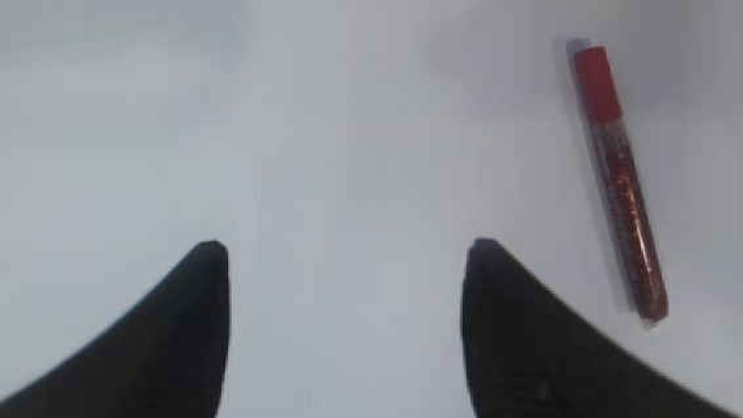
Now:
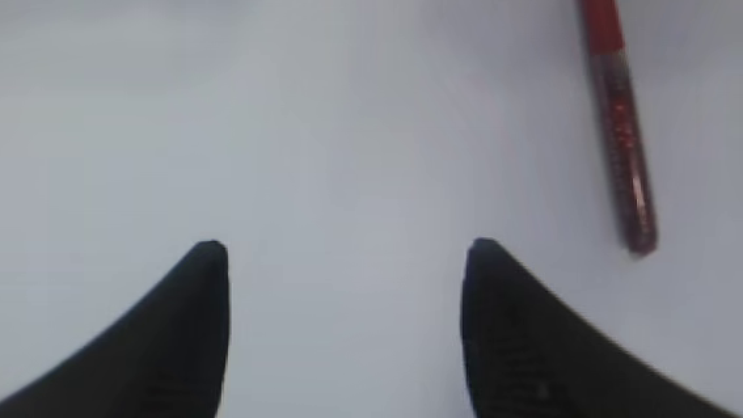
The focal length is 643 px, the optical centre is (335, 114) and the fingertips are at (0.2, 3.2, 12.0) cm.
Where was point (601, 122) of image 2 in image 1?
[604, 188]
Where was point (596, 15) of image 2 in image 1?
[594, 86]
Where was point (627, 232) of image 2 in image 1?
[636, 297]
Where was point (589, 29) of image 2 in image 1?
[587, 99]
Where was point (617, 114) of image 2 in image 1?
[620, 182]
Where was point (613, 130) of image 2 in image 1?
[617, 197]
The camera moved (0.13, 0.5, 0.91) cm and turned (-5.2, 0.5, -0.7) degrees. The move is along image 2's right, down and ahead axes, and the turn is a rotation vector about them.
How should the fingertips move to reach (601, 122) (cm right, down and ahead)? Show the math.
Same point in image 1: (604, 188)
Lens distortion: small, but the parallax is too slight for a reliable depth
Estimated depth ≈ 28.5 cm
Right of the camera = (x - centre x) * depth / focal length = (601 - 335) * 28.5 / 643 = 11.8 cm
Down from the camera = (y - centre y) * depth / focal length = (122 - 114) * 28.5 / 643 = 0.4 cm
From the fingertips = (right, down, depth) - fingertips = (11.8, 0.4, 28.5) - (0.2, 3.2, 12.0) = (11.6, -2.8, 16.5) cm
Between the fingers? no
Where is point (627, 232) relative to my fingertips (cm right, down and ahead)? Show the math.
Same point in image 1: (636, 297)
Lens distortion: small
With the camera's turn undone = (636, 297) rotated by (5.2, -0.5, 0.7) degrees = (621, 238)
Disparity in x = 621 - 627 = -6 px, too small to triangulate
Estimated depth ≈ 29.0 cm
Right of the camera ≈ 13.0 cm
Down from the camera ≈ 5.3 cm
From the fingertips = (right, down, depth) - fingertips = (13.0, 5.3, 29.0) - (0.2, 3.2, 12.0) = (12.8, 2.1, 17.0) cm
Between the fingers? no
